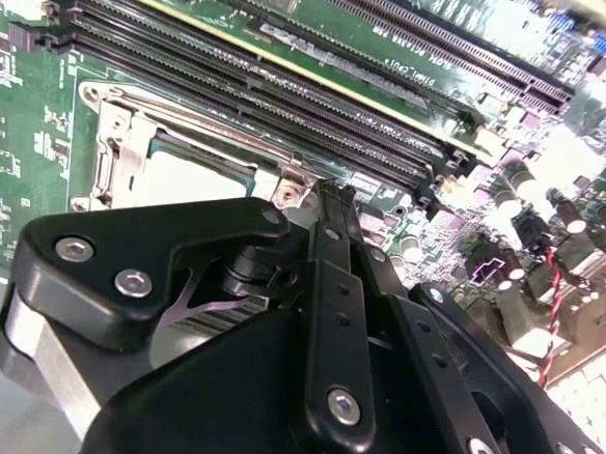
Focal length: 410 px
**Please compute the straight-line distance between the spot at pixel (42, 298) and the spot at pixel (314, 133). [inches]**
The real-world distance between the spot at pixel (42, 298) and the spot at pixel (314, 133) is approximately 4.1 inches.

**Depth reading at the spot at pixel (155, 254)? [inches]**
The camera sees the spot at pixel (155, 254) at a depth of 3.2 inches.

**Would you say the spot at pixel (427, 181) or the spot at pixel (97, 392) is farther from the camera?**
Seen from the camera, of the spot at pixel (427, 181) and the spot at pixel (97, 392) the further one is the spot at pixel (427, 181).

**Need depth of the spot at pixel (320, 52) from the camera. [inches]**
Looking through the camera, the spot at pixel (320, 52) is about 4.7 inches away.

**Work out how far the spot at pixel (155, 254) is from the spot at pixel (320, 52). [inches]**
distance from the spot at pixel (155, 254) to the spot at pixel (320, 52) is roughly 3.0 inches

